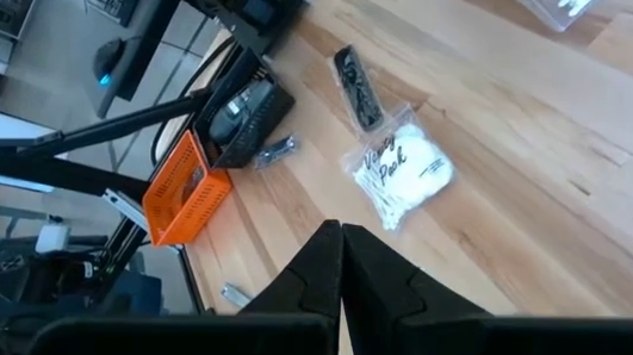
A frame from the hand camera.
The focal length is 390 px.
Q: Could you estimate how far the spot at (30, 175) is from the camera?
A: The camera is 0.531 metres from the spot at (30, 175).
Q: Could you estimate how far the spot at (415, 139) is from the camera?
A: The camera is 0.363 metres from the spot at (415, 139).
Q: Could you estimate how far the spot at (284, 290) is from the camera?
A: The camera is 0.065 metres from the spot at (284, 290).
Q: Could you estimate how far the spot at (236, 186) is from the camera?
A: The camera is 0.561 metres from the spot at (236, 186).
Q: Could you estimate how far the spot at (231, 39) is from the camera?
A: The camera is 0.661 metres from the spot at (231, 39).
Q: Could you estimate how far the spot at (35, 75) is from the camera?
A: The camera is 4.469 metres from the spot at (35, 75).
